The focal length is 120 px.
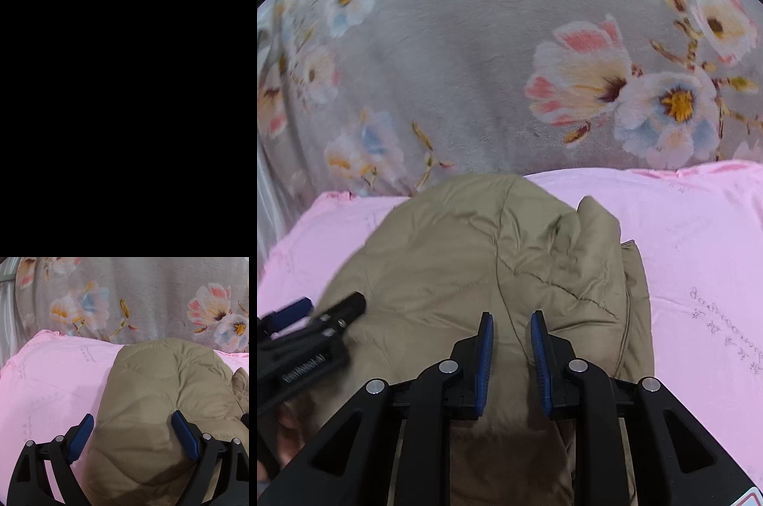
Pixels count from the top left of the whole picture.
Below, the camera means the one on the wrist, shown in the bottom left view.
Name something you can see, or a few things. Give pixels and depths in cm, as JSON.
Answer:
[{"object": "pink sheet", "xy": [46, 387], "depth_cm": 23.1}]

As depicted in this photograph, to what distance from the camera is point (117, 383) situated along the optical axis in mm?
148

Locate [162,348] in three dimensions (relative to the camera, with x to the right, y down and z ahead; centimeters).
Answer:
(6.2, -5.3, 17.8)

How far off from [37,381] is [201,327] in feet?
1.77

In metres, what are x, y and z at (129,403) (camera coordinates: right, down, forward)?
(0.005, 0.023, 0.120)

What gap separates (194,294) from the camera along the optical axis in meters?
0.24

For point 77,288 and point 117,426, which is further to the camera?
point 77,288

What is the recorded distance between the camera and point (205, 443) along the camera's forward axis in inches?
2.23

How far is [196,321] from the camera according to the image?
313 mm

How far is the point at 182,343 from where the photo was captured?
7.19 inches

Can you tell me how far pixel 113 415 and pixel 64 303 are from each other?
18.16 inches

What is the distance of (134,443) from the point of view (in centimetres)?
9.0

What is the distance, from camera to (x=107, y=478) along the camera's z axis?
70mm

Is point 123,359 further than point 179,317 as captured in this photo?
No

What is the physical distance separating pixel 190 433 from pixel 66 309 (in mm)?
509

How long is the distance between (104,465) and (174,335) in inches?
16.86

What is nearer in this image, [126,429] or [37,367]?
[126,429]

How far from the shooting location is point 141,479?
0.222 feet
